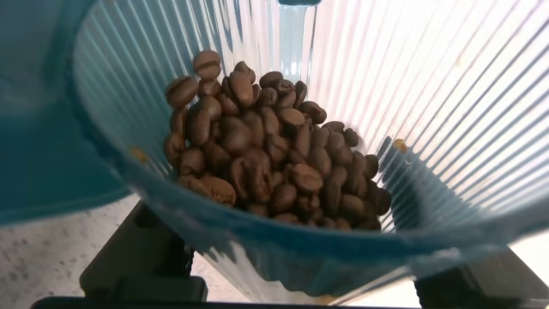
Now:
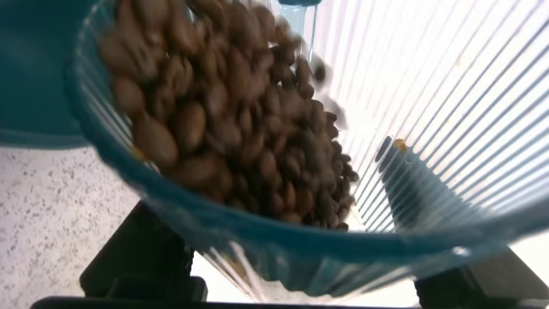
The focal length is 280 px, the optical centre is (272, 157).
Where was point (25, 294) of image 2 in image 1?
out of view
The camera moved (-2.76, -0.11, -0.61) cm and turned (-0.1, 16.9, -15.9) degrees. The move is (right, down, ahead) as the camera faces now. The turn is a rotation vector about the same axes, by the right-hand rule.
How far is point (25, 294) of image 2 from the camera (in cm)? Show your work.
Match in image 1: out of view, so can't triangulate
Estimated depth ~ 19.7 cm
